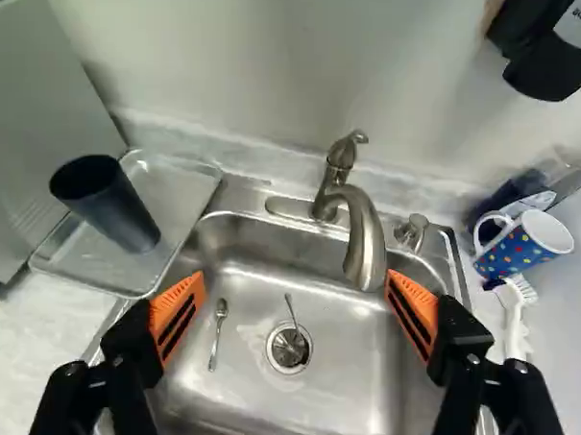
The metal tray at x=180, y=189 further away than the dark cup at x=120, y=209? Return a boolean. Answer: true
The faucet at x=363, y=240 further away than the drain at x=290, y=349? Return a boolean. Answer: false
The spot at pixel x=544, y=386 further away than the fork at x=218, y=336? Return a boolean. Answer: false
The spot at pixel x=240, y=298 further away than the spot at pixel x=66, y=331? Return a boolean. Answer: true
